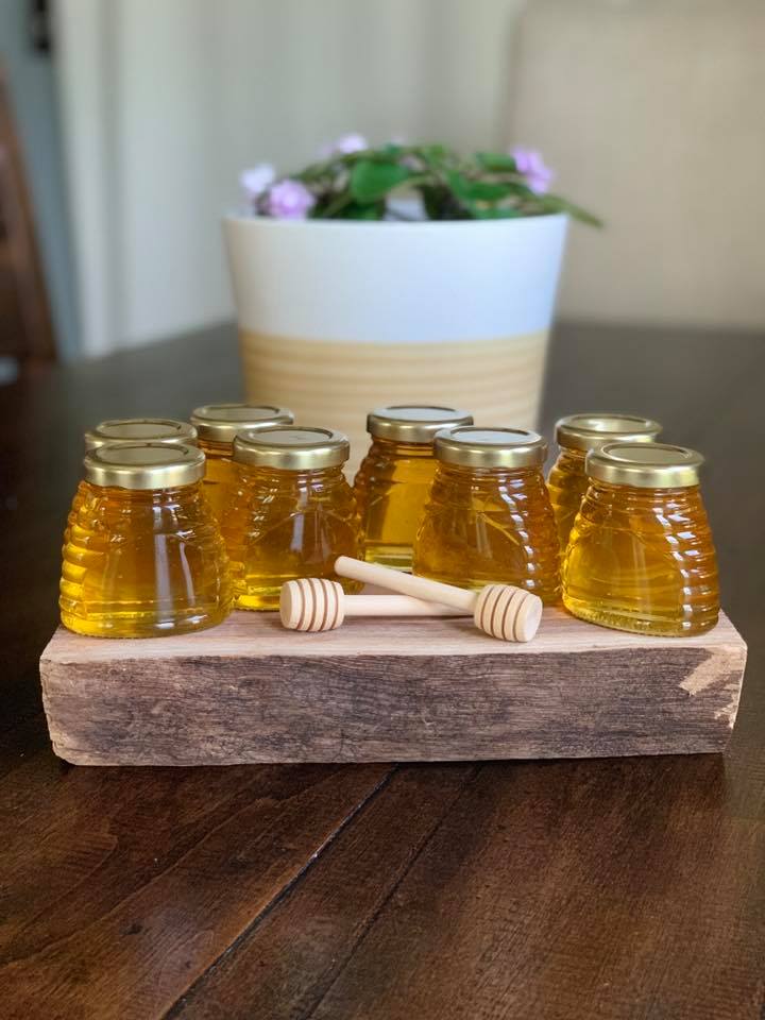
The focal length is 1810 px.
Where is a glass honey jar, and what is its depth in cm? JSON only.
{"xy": [642, 543], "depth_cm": 66.3}
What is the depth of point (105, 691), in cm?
64.7
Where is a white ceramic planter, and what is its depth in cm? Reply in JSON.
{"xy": [396, 315], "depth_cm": 89.5}
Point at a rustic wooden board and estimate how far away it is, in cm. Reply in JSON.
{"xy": [386, 695], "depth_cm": 65.6}
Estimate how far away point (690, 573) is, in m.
0.661
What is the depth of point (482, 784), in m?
0.643
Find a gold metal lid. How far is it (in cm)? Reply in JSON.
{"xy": [143, 465], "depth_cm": 64.8}
